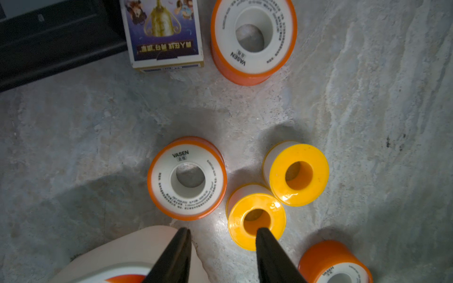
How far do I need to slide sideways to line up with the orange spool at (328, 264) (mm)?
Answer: right: 110mm
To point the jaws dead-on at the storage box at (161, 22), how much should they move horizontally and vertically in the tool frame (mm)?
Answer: left: 52mm, then up: 112mm
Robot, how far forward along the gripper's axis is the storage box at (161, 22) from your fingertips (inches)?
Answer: roughly 4in
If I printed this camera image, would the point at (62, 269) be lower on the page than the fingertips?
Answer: yes
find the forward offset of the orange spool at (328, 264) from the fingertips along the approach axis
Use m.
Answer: roughly 0.03m
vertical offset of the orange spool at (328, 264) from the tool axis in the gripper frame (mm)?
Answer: down: 95mm
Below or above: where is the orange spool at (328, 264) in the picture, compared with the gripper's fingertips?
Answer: below
